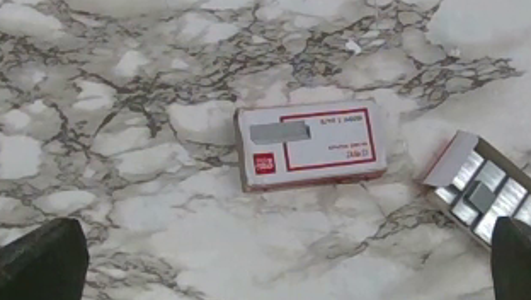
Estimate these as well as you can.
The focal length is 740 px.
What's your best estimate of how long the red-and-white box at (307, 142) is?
6.8 centimetres
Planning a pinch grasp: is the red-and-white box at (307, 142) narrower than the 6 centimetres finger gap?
Yes
